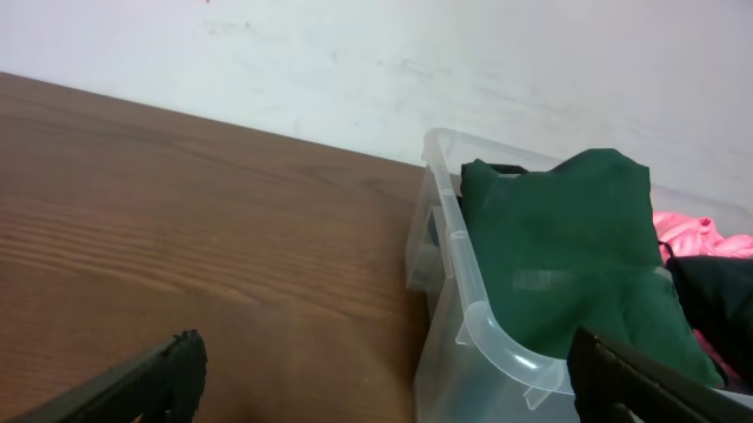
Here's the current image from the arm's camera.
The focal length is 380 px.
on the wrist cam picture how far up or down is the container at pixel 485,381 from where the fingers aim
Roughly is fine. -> 81 millimetres down
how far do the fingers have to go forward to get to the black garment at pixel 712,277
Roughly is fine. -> 147 millimetres
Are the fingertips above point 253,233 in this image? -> No
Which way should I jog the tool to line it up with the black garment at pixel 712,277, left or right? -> Right
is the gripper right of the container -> No
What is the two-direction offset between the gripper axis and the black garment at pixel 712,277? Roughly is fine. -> 233 millimetres right, 86 millimetres down
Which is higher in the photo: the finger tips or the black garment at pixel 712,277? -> The black garment at pixel 712,277
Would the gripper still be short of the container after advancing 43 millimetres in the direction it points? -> Yes
